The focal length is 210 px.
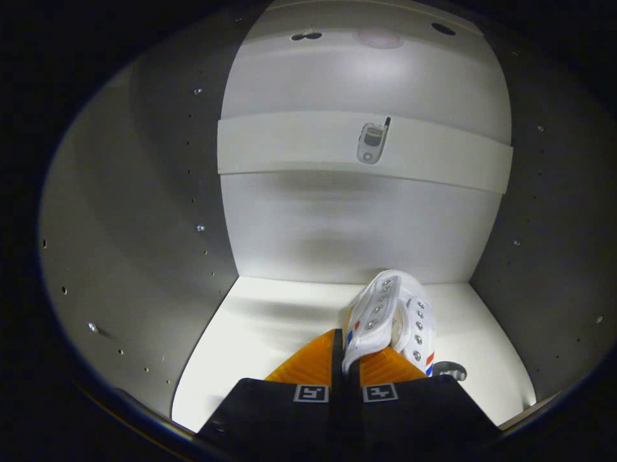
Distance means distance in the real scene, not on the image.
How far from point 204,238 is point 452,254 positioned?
29.8 centimetres

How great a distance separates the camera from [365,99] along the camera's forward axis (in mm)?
165

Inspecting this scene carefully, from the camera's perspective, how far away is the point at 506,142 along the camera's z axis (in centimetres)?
14.3

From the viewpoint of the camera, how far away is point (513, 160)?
0.145 m

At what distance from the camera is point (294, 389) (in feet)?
0.200

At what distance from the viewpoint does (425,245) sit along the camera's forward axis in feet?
0.731

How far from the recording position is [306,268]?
26.2 centimetres

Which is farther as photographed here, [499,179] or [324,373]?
[499,179]

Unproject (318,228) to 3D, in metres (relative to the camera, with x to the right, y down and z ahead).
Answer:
(0.011, -0.004, 0.233)

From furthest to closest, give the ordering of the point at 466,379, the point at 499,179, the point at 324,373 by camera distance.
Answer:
the point at 499,179 → the point at 466,379 → the point at 324,373

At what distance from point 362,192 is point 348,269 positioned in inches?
4.42

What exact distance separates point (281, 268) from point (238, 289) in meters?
0.068

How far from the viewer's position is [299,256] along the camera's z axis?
0.837 ft

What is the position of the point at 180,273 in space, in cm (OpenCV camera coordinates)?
(-12.2, 4.3, 16.7)

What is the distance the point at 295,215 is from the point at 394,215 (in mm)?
108

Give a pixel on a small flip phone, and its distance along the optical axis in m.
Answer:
(373,142), 0.183 m

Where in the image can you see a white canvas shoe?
(390, 314)

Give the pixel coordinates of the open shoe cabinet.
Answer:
(143, 244)

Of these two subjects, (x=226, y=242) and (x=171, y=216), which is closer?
(x=171, y=216)

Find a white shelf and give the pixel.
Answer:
(290, 144)

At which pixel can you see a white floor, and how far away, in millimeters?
[265, 333], 190 millimeters

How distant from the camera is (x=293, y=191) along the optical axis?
21.8 cm
